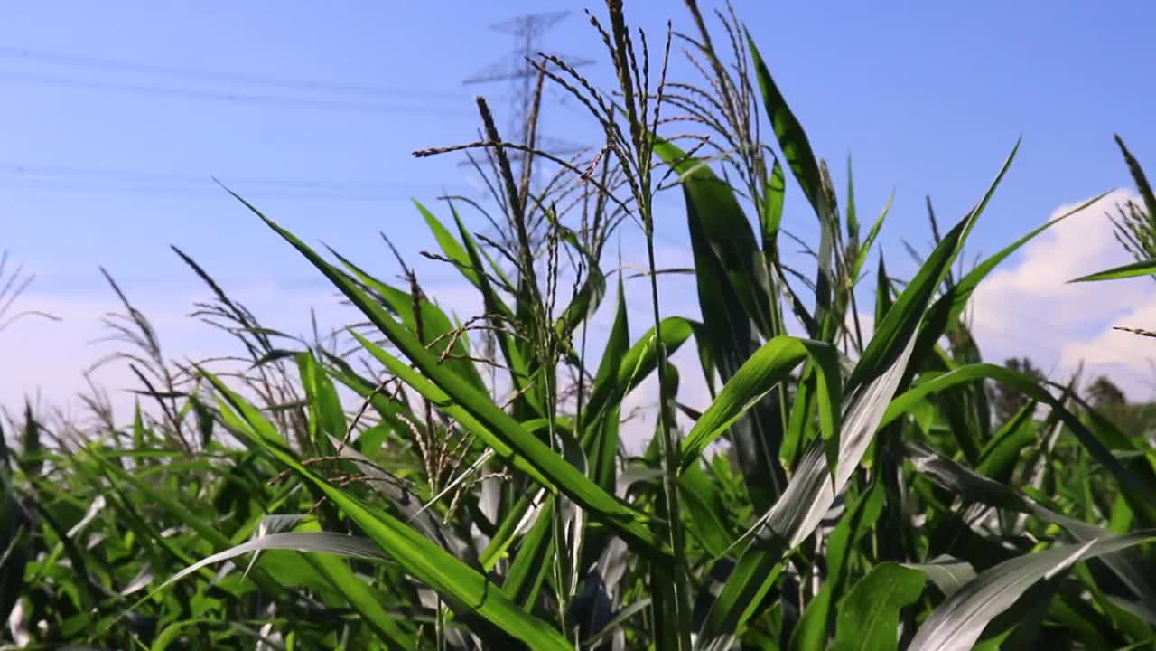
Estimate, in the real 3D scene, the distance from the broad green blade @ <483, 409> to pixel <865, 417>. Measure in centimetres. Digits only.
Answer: 40
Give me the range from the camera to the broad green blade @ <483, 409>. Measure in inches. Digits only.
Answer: 65
